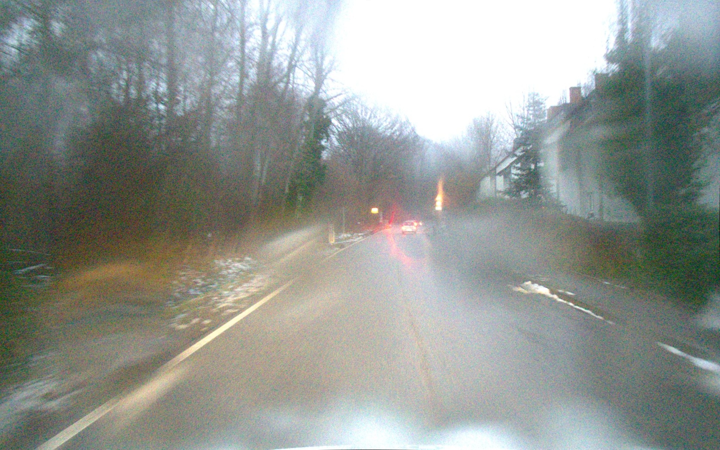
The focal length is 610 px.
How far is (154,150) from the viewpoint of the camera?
49.4 feet

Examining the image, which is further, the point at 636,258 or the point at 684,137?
the point at 684,137

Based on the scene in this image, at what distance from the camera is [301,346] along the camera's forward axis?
290 inches

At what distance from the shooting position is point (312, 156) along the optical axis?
36650 mm

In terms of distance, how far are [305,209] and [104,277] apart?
24569 millimetres

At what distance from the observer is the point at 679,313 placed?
9.35 m

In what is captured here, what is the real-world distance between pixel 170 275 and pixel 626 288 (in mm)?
11447

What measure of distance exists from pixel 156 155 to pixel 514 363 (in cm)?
1141

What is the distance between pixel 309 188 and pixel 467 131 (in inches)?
1521

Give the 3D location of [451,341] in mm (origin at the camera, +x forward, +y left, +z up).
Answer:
(7794, -1103, -1468)

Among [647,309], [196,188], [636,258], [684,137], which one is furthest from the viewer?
[196,188]

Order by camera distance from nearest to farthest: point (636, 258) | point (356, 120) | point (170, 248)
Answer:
point (636, 258) < point (170, 248) < point (356, 120)

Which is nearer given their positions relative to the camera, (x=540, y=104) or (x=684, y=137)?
(x=684, y=137)

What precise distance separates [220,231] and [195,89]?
10.4 metres

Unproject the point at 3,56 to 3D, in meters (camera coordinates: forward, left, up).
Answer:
(8.87, 5.30, 2.30)

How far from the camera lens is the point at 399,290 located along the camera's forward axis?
44.4 ft

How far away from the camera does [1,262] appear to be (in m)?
9.80

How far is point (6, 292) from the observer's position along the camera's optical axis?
9737 mm

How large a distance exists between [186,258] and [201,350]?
41.9 ft

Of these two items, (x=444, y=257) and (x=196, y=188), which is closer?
(x=196, y=188)

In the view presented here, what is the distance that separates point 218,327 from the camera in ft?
27.8

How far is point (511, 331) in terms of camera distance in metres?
8.65

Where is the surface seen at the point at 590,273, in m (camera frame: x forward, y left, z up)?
(14.87, -5.51, -1.23)
